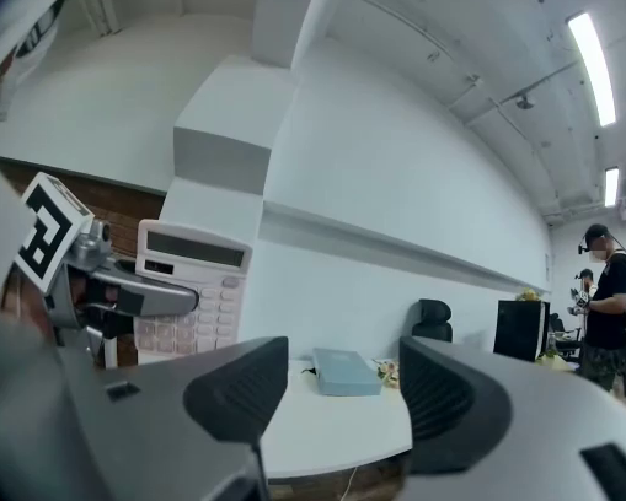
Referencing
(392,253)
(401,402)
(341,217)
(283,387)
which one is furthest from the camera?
(392,253)

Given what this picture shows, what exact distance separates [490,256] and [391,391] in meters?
1.577

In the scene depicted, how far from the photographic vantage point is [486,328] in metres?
1.458

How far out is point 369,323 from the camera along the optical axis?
3.470ft

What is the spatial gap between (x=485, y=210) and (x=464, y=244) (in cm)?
62.7

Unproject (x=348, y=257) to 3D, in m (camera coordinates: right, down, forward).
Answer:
(0.206, 0.040, 1.056)

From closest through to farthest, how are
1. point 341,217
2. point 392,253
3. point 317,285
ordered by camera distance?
point 341,217
point 317,285
point 392,253

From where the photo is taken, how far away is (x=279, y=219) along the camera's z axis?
96.4 centimetres

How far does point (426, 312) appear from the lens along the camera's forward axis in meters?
1.055

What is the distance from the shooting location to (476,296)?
4.661 feet

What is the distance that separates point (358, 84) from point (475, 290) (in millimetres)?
2128

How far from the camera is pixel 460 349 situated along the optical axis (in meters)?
0.062

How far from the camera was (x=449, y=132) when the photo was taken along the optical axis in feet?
4.207

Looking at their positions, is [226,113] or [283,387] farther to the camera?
[226,113]

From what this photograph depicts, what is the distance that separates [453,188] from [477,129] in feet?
4.254

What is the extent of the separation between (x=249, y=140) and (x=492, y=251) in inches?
83.82

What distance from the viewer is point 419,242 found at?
101.3cm

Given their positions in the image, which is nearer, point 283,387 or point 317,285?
point 283,387

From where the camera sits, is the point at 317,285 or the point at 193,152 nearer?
the point at 193,152

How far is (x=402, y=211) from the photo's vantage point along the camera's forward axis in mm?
994

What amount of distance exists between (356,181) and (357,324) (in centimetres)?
82.4

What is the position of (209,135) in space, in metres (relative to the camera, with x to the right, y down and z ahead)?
(-0.390, -0.412, 0.580)

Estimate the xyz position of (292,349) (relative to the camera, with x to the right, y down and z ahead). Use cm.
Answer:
(-11.9, 52.0, 91.9)
